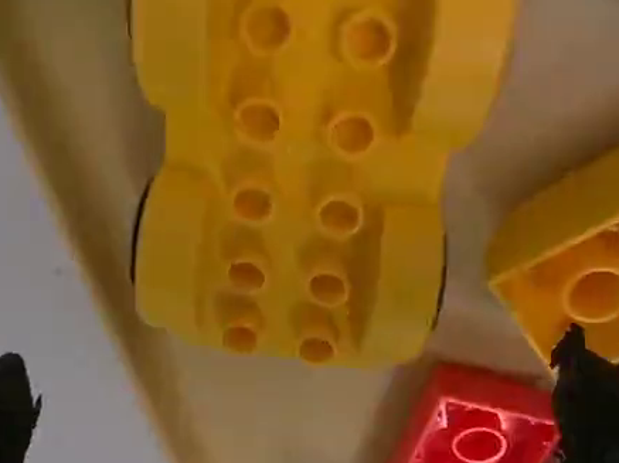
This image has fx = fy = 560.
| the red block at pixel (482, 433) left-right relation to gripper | Right |
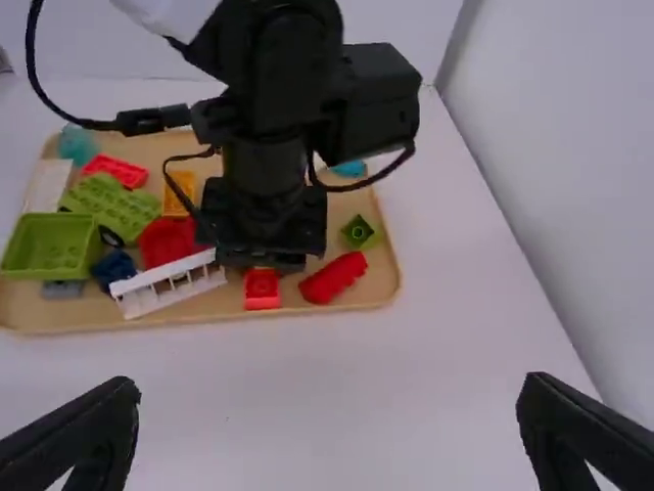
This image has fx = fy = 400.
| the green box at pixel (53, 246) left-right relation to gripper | Left |
